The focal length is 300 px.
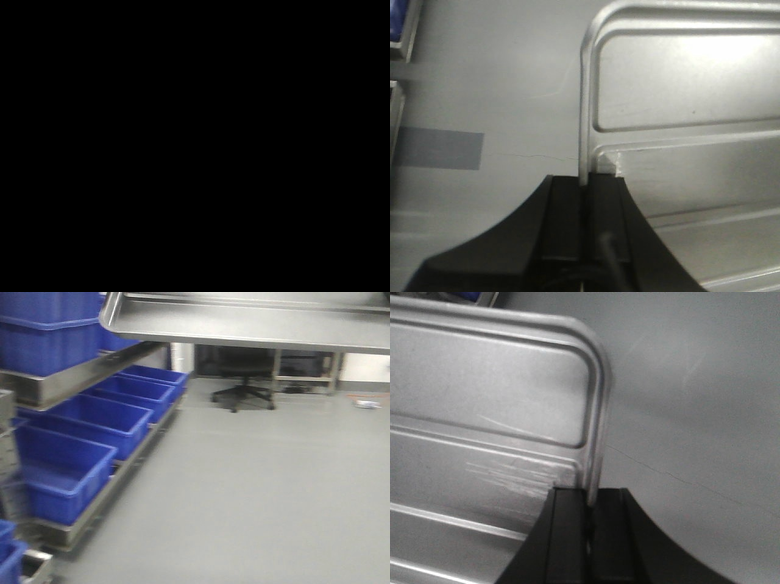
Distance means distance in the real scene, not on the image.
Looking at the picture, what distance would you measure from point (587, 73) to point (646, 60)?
3.2cm

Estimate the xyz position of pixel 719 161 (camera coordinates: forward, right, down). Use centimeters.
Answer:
(16.8, 7.8, 1.6)

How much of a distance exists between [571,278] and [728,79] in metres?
0.128

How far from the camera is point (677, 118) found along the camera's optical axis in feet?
0.497

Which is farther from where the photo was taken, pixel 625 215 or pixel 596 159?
pixel 596 159

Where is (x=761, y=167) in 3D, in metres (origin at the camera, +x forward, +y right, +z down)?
(0.173, 0.104, 0.020)

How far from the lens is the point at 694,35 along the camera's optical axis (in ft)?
0.481

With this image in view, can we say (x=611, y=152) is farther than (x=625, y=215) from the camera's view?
Yes

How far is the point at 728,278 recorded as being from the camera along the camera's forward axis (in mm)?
169

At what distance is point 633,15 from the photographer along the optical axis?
13.1 cm

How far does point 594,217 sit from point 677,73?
0.092 m

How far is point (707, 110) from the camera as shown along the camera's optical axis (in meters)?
0.155

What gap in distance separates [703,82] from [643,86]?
0.109ft

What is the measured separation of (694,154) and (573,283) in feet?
0.357

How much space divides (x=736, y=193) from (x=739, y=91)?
5.9cm

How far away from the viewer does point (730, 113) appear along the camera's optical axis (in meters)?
0.157

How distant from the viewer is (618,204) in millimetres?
97

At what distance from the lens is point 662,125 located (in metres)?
0.150

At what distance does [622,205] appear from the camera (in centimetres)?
9.8

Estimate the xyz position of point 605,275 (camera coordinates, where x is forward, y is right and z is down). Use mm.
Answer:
(77, 7, 36)
